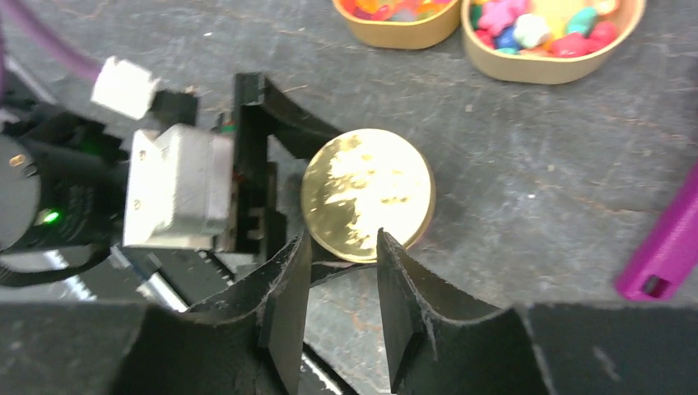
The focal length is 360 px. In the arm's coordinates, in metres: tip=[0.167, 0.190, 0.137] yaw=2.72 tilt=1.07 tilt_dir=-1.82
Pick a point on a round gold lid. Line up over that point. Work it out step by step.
Round gold lid: at (367, 189)
Where the gripper would land: (395, 245)
Gap right in the picture ≈ -0.006 m
Gap up in the picture ≈ 0.032 m
Picture right, in the arm's axes = (cos(yaw), sin(yaw)) = (cos(2.72), sin(2.72)) = (-0.912, 0.409)
Picture up, in the arm's axes = (-sin(yaw), cos(yaw)) = (-0.409, -0.912)
Move = gap right * picture right + gap up * picture up = -0.006 * (-0.912, 0.409) + 0.032 * (-0.409, -0.912) = (-0.008, -0.032) m
New position = tip + move = (0.167, 0.190) + (-0.008, -0.032) = (0.159, 0.158) m
Length of the move = sqrt((-0.008)^2 + (-0.032)^2) = 0.033 m
Already lined up (within 0.02 m)? 0.033 >= 0.02, so no
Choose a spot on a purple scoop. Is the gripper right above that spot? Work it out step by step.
Purple scoop: at (665, 258)
Where the gripper would land: (395, 245)
Gap right in the picture ≈ 0.159 m
Gap up in the picture ≈ -0.009 m
Picture right, in the arm's axes = (cos(yaw), sin(yaw)) = (cos(2.72), sin(2.72)) = (-0.912, 0.409)
Picture up, in the arm's axes = (-sin(yaw), cos(yaw)) = (-0.409, -0.912)
Move = gap right * picture right + gap up * picture up = 0.159 * (-0.912, 0.409) + (-0.009) * (-0.409, -0.912) = (-0.141, 0.073) m
New position = tip + move = (0.167, 0.190) + (-0.141, 0.073) = (0.026, 0.263) m
Length of the move = sqrt((-0.141)^2 + 0.073^2) = 0.159 m
Lined up (within 0.02 m)? 0.159 >= 0.02, so no
